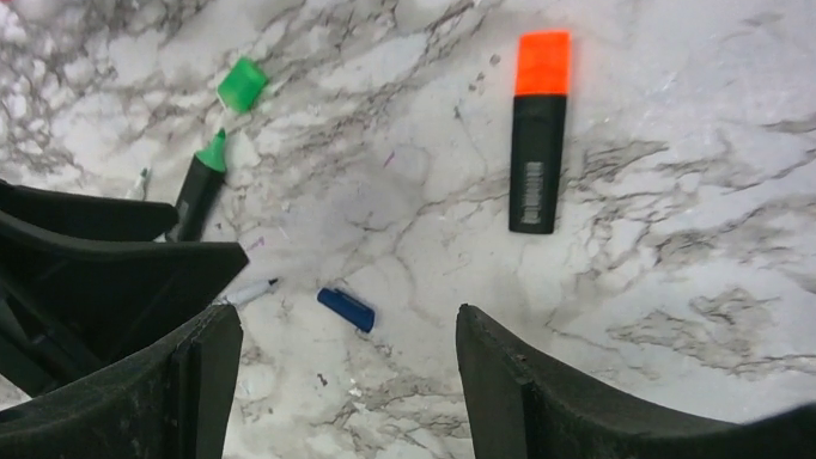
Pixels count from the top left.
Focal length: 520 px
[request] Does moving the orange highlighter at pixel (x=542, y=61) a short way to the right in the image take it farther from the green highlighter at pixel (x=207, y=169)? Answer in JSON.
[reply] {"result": "yes"}
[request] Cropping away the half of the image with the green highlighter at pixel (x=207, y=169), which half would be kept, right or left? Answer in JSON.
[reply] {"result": "right"}
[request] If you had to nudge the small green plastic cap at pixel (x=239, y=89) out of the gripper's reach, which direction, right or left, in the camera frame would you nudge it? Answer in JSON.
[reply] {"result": "left"}
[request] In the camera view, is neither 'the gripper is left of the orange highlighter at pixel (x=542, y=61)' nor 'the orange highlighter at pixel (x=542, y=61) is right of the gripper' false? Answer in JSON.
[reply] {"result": "yes"}
